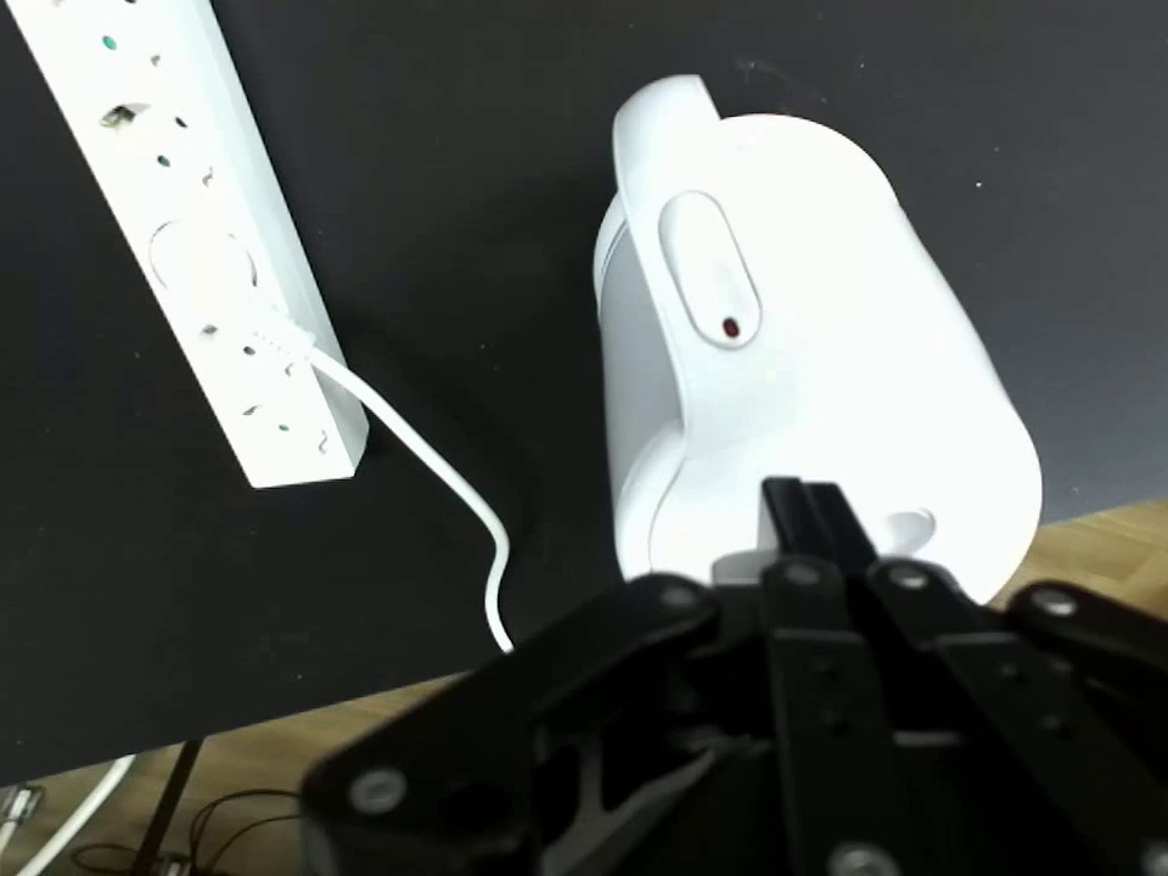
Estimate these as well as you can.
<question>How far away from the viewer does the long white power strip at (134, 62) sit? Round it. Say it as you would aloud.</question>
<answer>Twelve inches.</answer>
